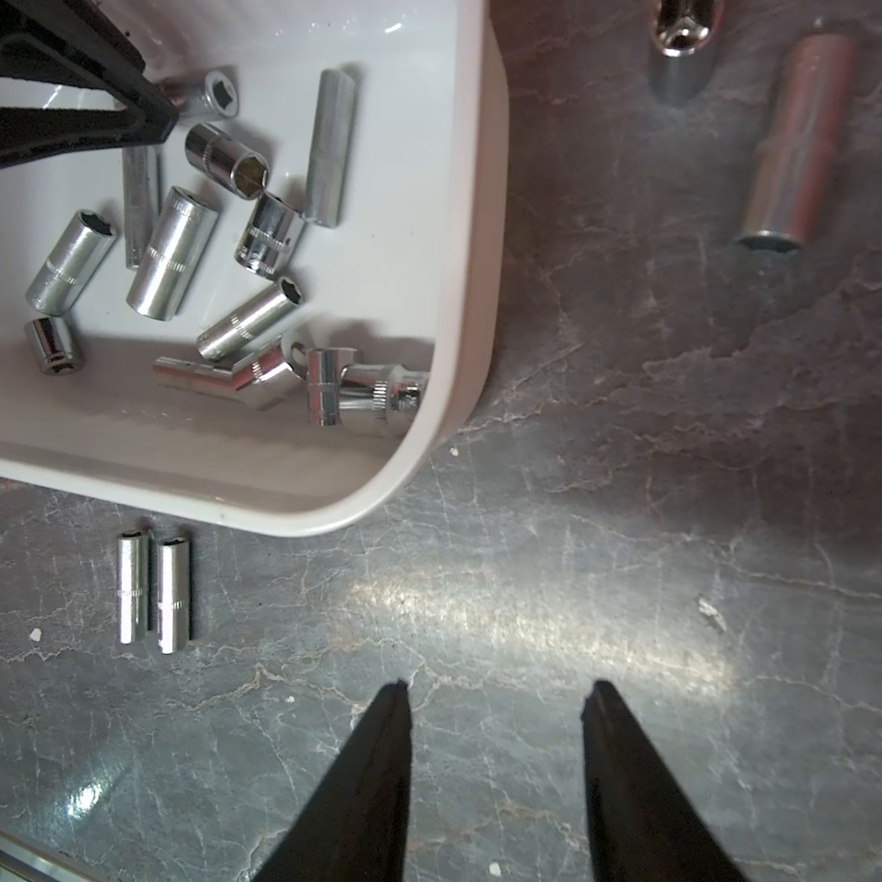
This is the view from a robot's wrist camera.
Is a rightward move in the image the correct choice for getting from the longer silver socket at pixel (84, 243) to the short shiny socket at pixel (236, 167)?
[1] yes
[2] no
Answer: 1
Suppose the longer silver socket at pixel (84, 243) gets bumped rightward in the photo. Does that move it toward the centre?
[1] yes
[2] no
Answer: 1
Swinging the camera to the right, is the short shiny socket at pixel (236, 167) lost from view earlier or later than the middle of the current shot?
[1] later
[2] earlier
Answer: 2
